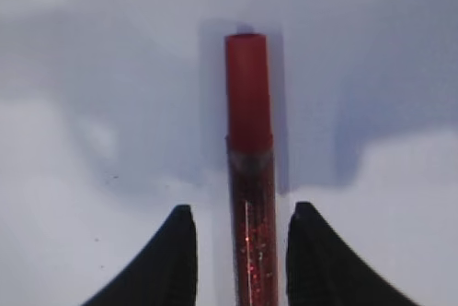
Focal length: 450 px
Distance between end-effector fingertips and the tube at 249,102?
3.2 cm
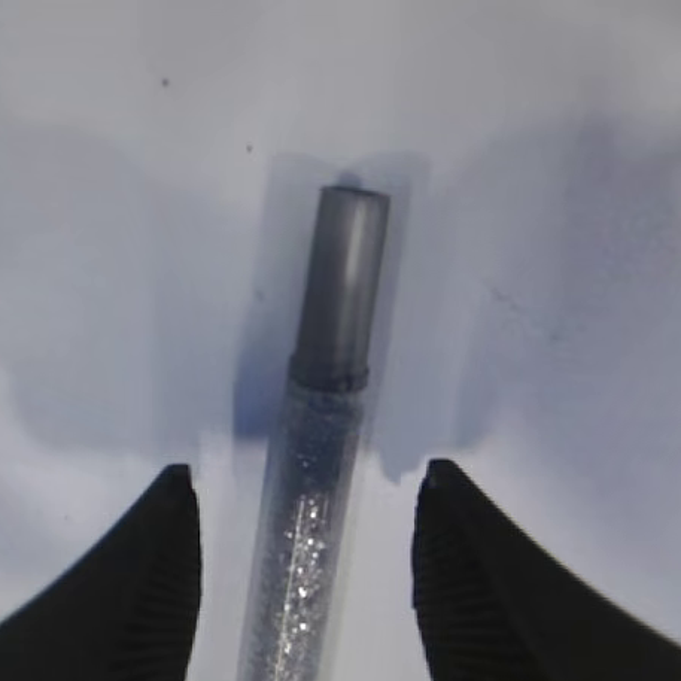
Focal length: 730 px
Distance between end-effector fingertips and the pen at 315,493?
0.9 cm
